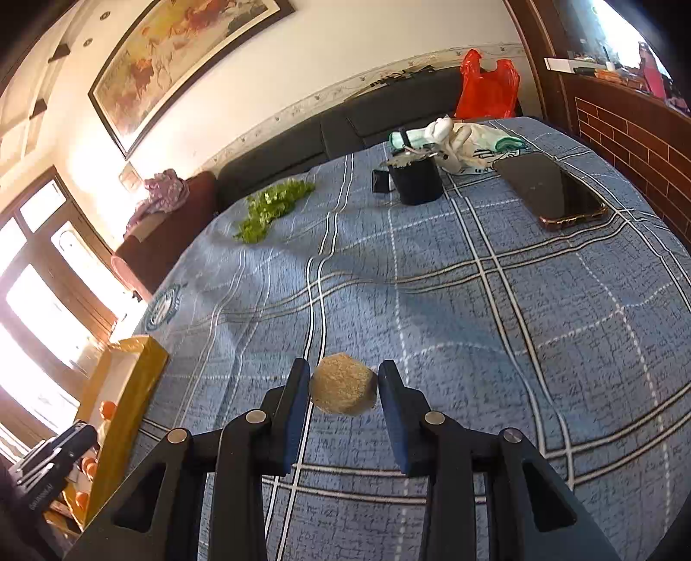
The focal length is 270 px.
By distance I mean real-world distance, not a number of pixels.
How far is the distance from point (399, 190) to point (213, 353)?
0.281 meters

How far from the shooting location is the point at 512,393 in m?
0.107

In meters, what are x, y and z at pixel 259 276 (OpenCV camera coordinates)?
(-0.102, -0.027, 0.321)

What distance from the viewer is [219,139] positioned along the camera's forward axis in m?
1.486

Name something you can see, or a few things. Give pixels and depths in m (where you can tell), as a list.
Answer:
- box (130, 389): 0.241 m
- black cup (417, 179): 0.263 m
- red bag (486, 86)
- phone (553, 190): 0.176 m

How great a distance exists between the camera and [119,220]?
6.900 ft

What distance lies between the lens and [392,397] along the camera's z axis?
89 mm

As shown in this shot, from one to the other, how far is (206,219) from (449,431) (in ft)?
5.968

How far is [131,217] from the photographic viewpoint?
1178mm

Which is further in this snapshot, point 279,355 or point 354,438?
point 279,355

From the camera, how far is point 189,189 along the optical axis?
1.422 meters

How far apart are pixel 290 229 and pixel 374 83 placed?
1.323 m

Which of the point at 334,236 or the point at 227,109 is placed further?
the point at 227,109

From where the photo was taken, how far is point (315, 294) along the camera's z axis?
9.53 inches

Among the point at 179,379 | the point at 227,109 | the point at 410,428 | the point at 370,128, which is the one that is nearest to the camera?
the point at 410,428

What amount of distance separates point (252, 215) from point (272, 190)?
0.213 ft

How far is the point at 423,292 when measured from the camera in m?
0.197

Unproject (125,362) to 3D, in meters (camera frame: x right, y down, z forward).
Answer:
(-0.400, 0.119, 0.359)
